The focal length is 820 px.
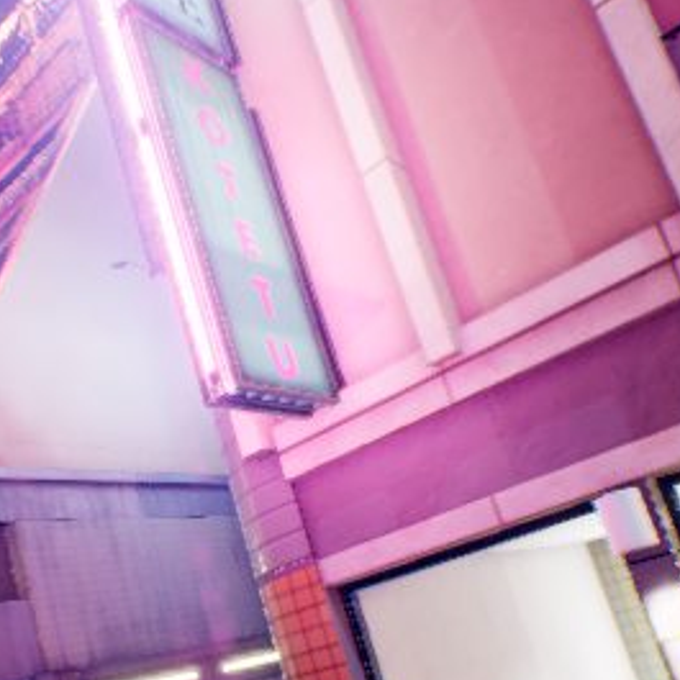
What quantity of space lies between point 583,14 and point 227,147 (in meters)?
2.87

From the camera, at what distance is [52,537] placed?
10.8 m

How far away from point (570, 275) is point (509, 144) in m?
1.27

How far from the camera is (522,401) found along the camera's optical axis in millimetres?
6747

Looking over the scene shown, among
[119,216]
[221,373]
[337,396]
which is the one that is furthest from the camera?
[119,216]

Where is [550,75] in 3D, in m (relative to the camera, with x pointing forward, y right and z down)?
(7.09, 1.50, -1.89)

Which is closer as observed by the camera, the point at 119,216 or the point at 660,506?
the point at 660,506

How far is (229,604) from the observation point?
13.1 metres

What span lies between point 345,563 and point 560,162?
3.62 metres

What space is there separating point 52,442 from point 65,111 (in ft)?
33.2

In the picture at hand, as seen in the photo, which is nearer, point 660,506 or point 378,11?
point 660,506

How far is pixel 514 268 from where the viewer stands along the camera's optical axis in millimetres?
6948

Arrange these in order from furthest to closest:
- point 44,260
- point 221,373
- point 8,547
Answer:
point 44,260
point 8,547
point 221,373

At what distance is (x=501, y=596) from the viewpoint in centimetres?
1040

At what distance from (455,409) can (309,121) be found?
312cm

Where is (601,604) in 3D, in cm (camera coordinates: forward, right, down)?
(1326, 408, 423)

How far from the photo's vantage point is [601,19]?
660 centimetres

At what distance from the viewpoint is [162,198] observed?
6.65 meters

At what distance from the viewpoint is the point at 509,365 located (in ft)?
22.1

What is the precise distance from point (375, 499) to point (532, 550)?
17.9 ft

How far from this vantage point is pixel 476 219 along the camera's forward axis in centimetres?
720

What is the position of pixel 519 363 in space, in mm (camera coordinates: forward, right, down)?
(6688, 1323, 234)

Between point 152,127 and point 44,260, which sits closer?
point 152,127
